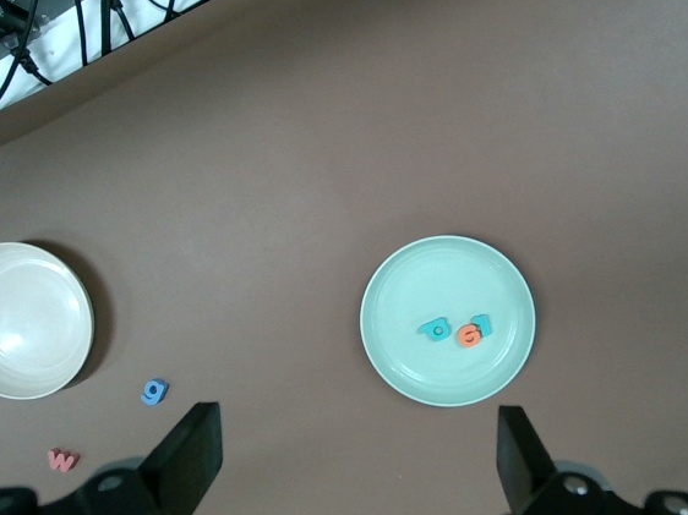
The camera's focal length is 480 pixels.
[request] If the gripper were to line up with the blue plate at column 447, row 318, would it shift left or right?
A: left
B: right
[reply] B
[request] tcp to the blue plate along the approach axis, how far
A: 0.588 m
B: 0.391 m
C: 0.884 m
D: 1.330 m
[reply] B
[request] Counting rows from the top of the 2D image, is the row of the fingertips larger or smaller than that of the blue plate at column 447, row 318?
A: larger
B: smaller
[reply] A
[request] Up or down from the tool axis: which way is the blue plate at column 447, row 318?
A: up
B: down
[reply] B
